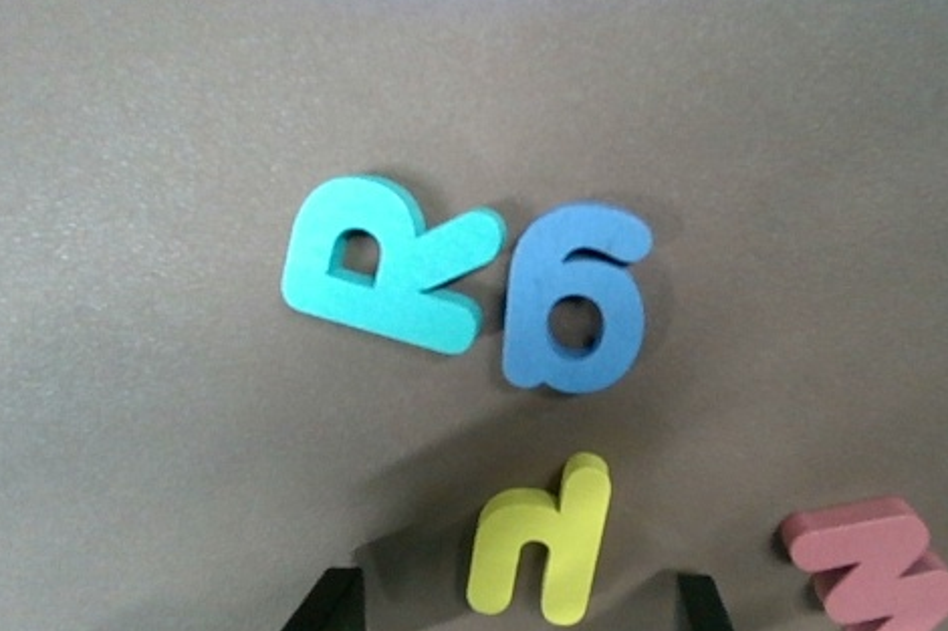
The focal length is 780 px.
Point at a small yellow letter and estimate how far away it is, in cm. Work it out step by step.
Position in the image: (523, 517)
Edges: (480, 522), (598, 546)
Size in the image = √((598 - 480)² + (546 - 522)²) = 120 px
Physical size ≈ 2.2 cm
Depth = focal length · physical size / size in the image = 780 · 2.2 / 120 = 14.3 cm
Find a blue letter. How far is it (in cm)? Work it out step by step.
Position in the image: (575, 250)
Edges: (569, 392), (584, 203)
Size in the image = √((584 - 569)² + (392 - 203)²) = 190 px
Physical size ≈ 3.3 cm
Depth = focal length · physical size / size in the image = 780 · 3.3 / 190 = 13.5 cm
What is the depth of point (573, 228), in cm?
12.9
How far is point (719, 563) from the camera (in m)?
0.154
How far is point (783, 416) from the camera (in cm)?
14.5
